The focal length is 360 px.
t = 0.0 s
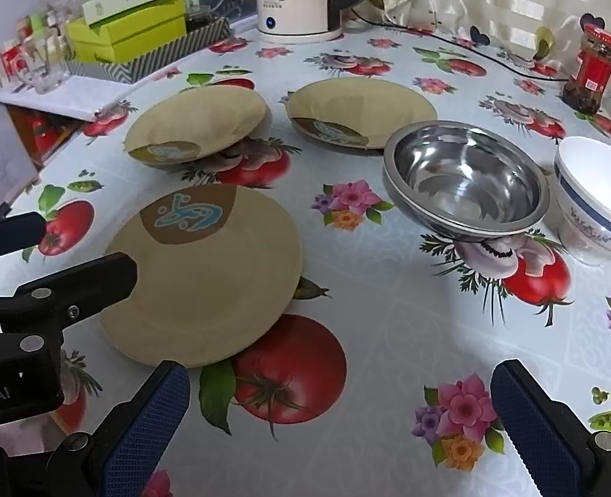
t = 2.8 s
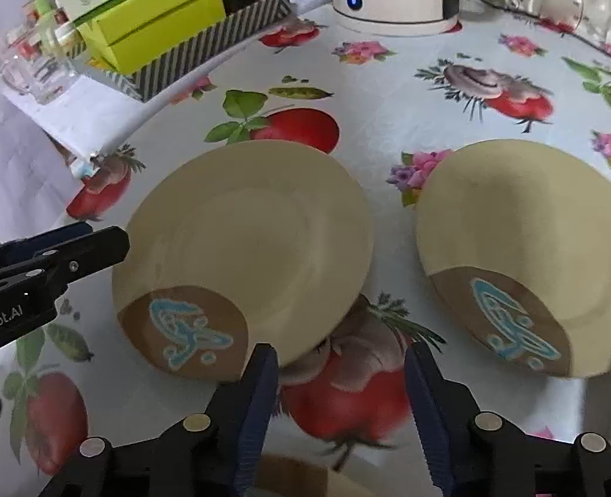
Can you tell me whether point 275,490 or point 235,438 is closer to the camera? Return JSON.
{"value": "point 235,438"}

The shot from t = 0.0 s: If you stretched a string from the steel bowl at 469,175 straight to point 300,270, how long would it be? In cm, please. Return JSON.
{"value_cm": 16.9}

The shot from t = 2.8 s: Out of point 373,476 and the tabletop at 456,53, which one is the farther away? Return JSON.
{"value": "tabletop at 456,53"}

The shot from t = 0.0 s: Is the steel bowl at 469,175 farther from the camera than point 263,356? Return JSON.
{"value": true}

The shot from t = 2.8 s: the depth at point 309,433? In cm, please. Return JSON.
{"value_cm": 14.8}

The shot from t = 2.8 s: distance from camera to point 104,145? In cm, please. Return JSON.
{"value_cm": 30.8}

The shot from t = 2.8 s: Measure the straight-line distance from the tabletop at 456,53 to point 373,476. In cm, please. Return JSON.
{"value_cm": 35.0}

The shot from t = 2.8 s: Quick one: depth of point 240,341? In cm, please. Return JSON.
{"value_cm": 16.4}

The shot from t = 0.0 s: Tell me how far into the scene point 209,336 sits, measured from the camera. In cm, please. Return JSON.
{"value_cm": 20.5}

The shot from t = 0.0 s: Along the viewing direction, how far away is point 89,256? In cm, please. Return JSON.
{"value_cm": 26.0}

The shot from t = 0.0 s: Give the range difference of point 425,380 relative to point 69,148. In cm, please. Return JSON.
{"value_cm": -18.3}

